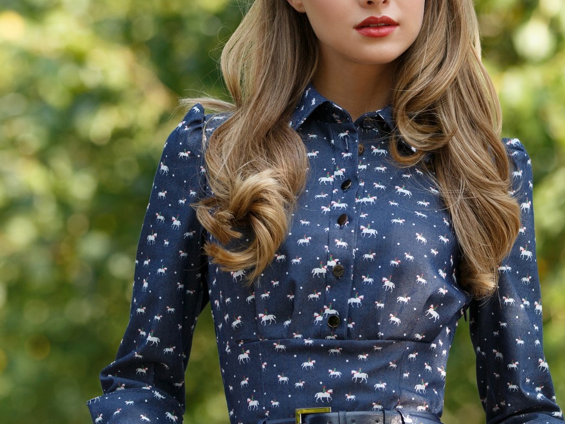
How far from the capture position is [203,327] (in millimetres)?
15528

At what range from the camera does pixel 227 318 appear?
4.17m

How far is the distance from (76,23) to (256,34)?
498 inches

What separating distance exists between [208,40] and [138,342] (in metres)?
10.9

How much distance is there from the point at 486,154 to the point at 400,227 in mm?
290

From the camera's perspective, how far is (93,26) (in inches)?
658

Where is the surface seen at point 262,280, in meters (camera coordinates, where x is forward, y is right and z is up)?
(4.08, -0.03, -0.10)

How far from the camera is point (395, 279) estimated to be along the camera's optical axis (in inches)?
160

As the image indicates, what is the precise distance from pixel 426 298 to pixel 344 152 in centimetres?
31

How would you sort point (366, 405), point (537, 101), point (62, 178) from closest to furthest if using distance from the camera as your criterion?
point (366, 405)
point (537, 101)
point (62, 178)

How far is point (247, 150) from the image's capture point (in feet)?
13.8

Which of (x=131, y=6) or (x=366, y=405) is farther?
(x=131, y=6)

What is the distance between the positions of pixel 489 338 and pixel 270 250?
54cm

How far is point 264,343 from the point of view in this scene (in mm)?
4063

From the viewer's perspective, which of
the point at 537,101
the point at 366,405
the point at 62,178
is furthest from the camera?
the point at 62,178

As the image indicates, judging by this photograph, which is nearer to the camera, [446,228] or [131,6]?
[446,228]

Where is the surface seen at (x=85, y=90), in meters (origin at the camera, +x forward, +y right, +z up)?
(15.94, -1.07, 0.66)

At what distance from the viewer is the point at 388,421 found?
3.99m

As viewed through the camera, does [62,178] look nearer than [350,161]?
No

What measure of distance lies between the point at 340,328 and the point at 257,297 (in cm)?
15

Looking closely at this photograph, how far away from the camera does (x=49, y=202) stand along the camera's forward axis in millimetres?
16951

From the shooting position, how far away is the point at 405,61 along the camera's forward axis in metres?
4.41

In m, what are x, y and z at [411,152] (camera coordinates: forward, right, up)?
(4.33, 0.19, 0.09)
